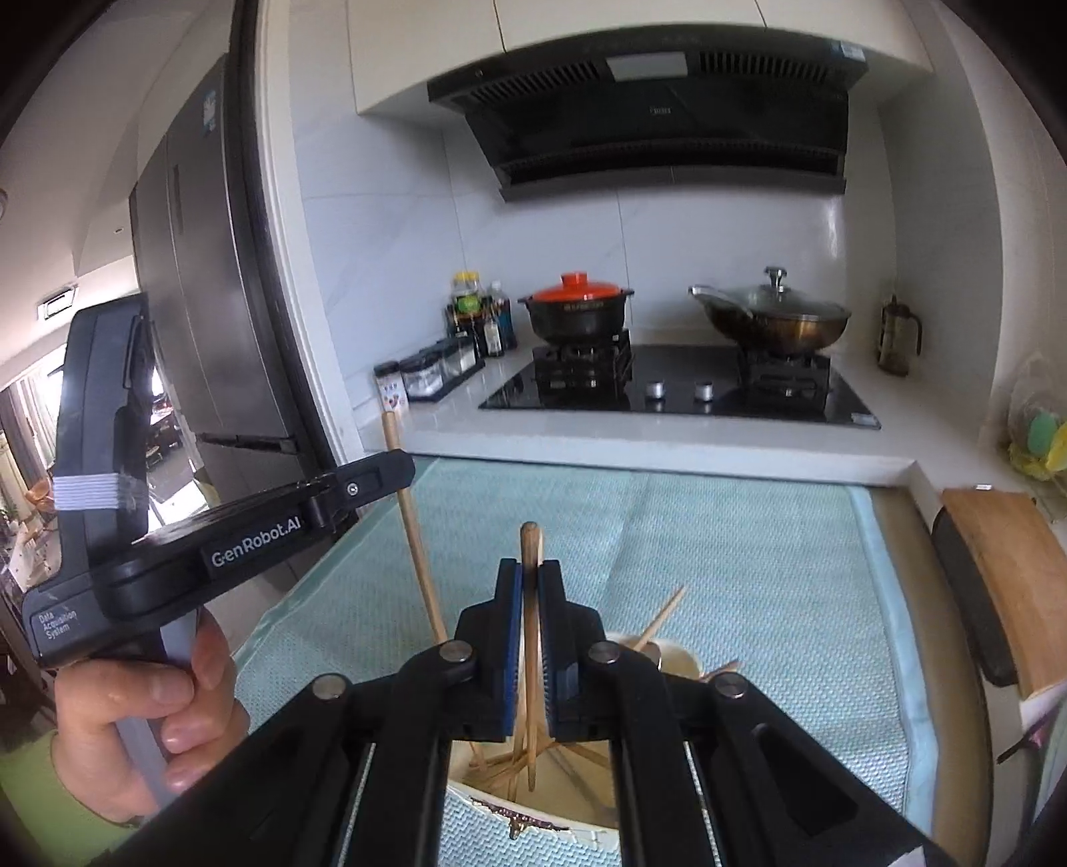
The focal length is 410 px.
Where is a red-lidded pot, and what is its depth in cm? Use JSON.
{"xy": [575, 311], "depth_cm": 77.4}
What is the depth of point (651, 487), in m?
0.577
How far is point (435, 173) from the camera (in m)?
0.931
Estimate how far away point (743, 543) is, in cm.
45.1
